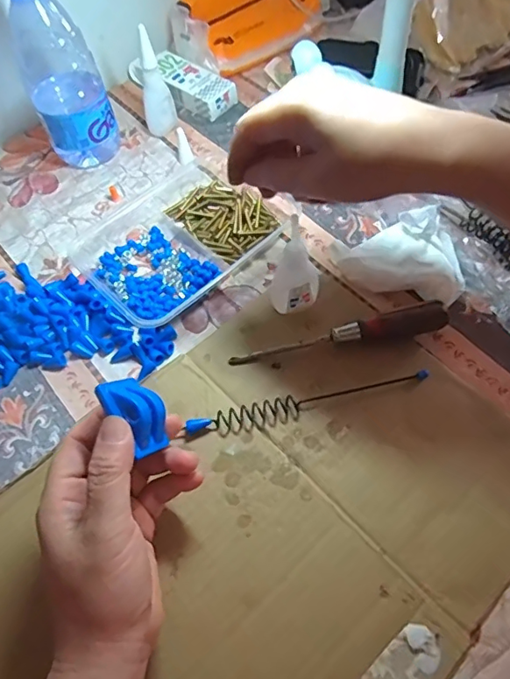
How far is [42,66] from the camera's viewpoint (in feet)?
1.475

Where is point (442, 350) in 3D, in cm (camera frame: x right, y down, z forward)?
(13.6, 0.8, 37.5)

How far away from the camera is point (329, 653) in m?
0.281

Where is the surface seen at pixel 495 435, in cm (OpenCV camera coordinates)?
(15.8, 6.3, 34.1)

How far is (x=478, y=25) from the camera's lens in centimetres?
56.7

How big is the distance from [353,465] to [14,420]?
0.236 meters

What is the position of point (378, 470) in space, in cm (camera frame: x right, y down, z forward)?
(8.0, 8.4, 33.2)

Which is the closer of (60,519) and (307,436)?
(60,519)

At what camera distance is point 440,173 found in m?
0.264

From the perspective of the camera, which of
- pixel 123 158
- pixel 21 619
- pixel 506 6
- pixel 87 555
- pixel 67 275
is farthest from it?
pixel 506 6

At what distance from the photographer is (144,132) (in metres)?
0.528

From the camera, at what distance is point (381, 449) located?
13.33 inches

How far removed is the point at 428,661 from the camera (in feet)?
0.908

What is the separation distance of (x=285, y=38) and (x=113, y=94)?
0.659 ft

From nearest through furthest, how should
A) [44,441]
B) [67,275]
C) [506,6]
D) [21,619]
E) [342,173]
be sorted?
1. [342,173]
2. [21,619]
3. [44,441]
4. [67,275]
5. [506,6]

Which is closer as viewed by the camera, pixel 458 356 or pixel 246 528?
pixel 246 528

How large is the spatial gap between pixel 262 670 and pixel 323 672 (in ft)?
0.108

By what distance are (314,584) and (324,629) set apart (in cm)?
2.3

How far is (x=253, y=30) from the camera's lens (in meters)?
0.592

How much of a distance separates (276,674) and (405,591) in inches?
3.31

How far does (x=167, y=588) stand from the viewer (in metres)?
0.298
